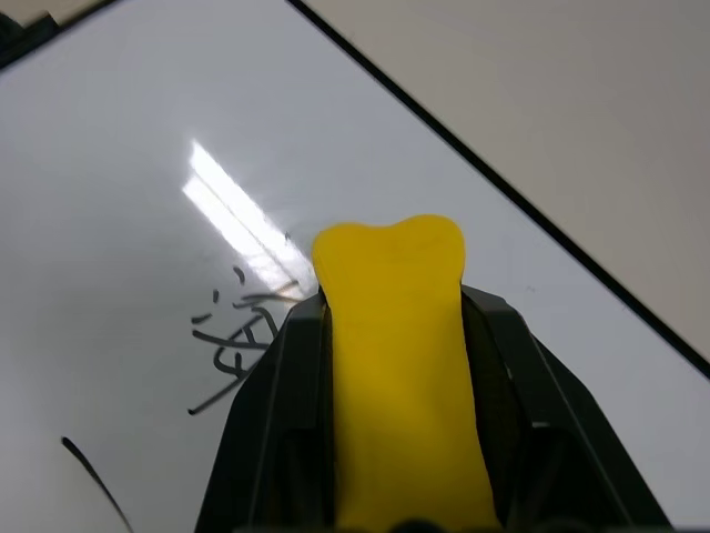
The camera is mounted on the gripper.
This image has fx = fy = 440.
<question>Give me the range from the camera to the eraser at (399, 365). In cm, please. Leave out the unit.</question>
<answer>7.9</answer>
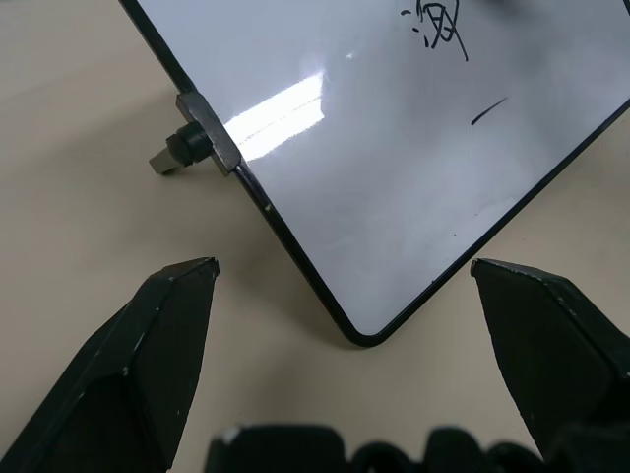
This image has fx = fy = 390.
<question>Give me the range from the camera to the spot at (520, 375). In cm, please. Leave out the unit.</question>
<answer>8.2</answer>
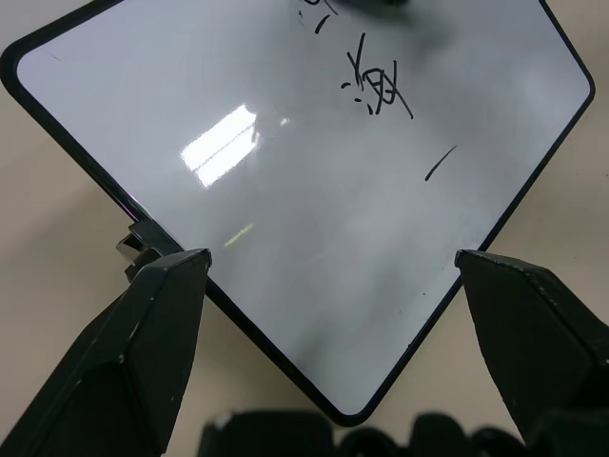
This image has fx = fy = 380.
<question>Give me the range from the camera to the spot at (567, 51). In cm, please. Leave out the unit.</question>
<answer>23.1</answer>
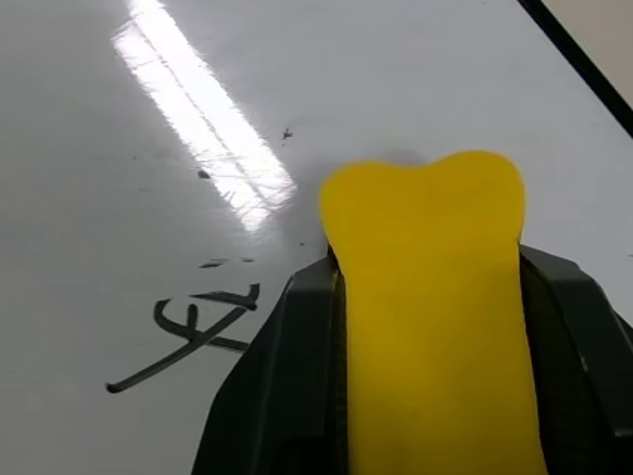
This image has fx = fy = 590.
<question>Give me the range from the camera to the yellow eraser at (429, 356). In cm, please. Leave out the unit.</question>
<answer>7.8</answer>
